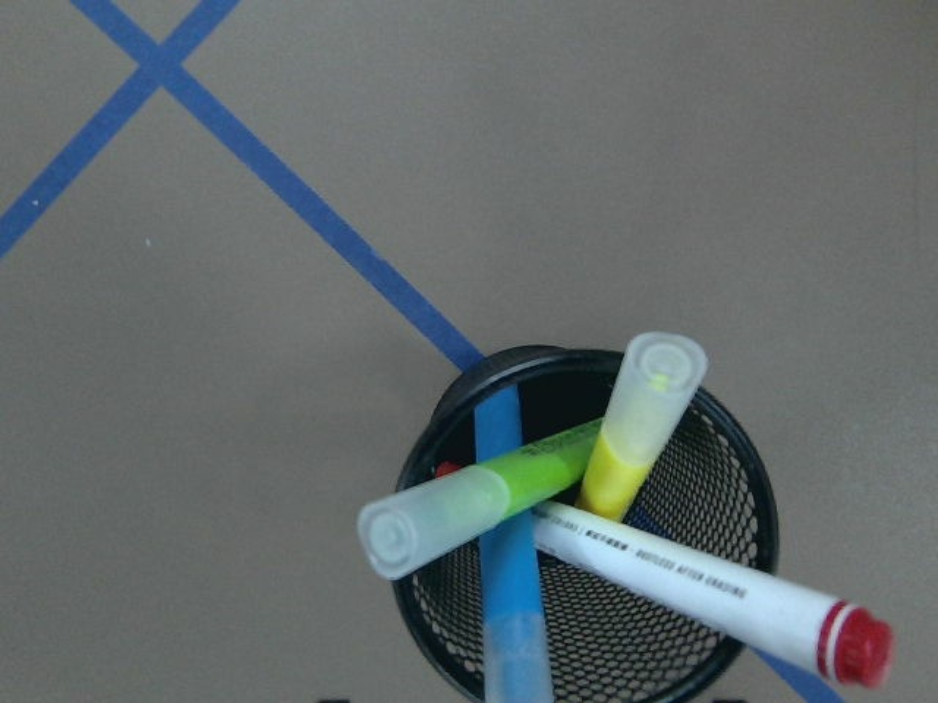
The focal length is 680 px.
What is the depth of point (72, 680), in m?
0.252
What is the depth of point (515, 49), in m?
0.245
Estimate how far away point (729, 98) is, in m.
0.247
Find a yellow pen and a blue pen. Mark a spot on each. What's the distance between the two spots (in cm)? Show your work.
Yellow pen: at (663, 369), depth ~ 14.0 cm
Blue pen: at (516, 659), depth ~ 15.4 cm
Offset in the image plane ~ 7.3 cm
Depth offset = 15.4 - 14.0 = 1.4 cm
Distance = sqrt(offset in the image plane**2 + depth offset**2) = sqrt(7.3**2 + 1.4**2) = 7.4 cm
